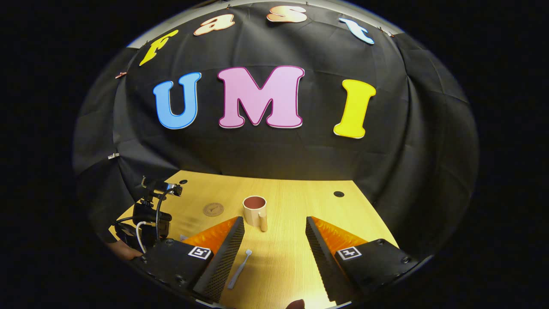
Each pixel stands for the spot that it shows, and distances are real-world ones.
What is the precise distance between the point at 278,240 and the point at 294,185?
35.5 centimetres

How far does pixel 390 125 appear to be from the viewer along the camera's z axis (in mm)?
516

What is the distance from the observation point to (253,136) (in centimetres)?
59.2

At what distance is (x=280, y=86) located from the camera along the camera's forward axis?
1.570ft

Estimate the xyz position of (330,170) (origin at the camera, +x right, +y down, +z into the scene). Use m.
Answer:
(0.283, 0.070, 0.667)

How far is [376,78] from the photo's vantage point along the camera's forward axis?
0.418 m

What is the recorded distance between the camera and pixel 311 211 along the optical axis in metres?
0.481

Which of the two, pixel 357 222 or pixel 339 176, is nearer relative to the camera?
pixel 357 222

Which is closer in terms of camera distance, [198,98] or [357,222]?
[357,222]

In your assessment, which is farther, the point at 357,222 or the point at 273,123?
the point at 273,123

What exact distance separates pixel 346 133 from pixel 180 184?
3.030ft

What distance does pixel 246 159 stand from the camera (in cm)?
66.9

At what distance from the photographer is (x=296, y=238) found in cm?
35.6

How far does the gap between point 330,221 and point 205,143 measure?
67.3 cm

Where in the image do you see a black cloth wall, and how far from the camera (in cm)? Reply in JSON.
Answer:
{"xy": [386, 163], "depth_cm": 61.6}

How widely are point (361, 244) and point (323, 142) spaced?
0.572 meters

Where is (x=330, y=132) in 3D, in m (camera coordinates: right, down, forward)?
(0.246, -0.127, 0.568)

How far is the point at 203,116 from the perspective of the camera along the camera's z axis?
53.8 cm
